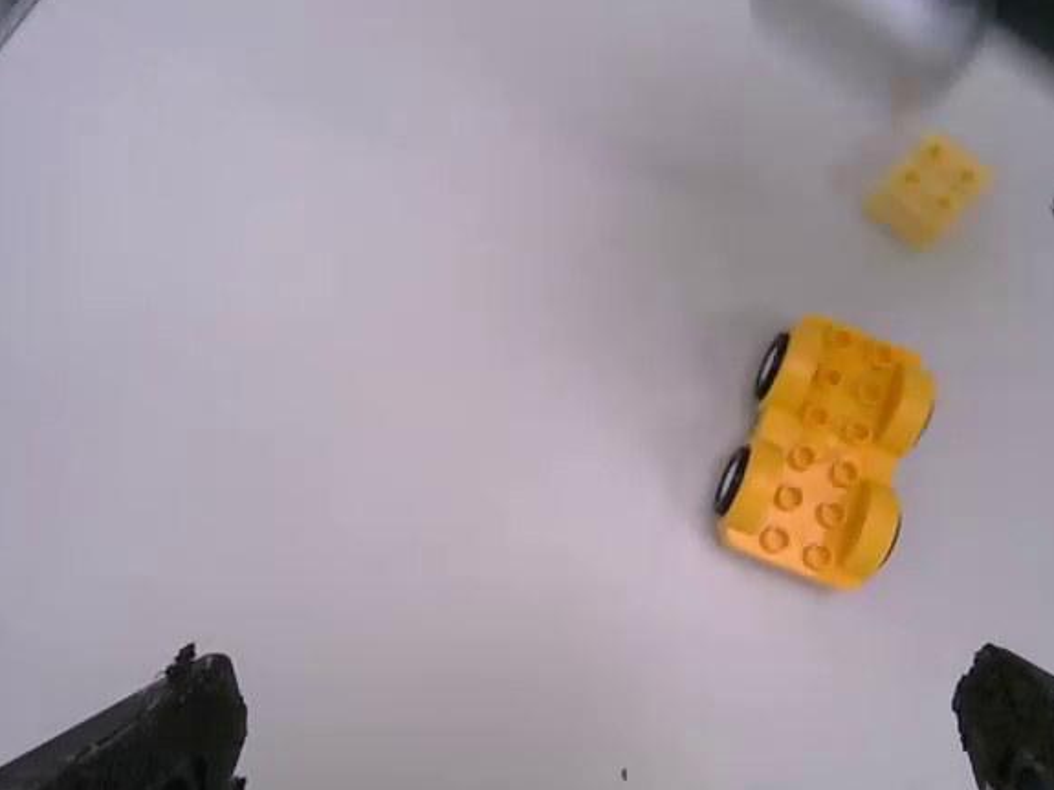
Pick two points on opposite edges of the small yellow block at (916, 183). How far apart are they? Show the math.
Actual size: about 3.3 cm
Opposite edges: (895, 164), (957, 219)
Size in pixels = sqrt((957 - 895)^2 + (219 - 164)^2) = 83 px
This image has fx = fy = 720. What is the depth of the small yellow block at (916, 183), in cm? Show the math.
Distance from the camera = focal length * actual size / size in pixels = 720 * 3.3 / 83 = 28.6 cm
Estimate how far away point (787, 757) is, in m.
0.255
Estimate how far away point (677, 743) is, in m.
0.255
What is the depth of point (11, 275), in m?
0.288
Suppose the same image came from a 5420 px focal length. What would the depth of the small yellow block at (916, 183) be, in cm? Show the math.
Distance from the camera = focal length * actual size / size in pixels = 5420 * 3.3 / 83 = 215.5 cm
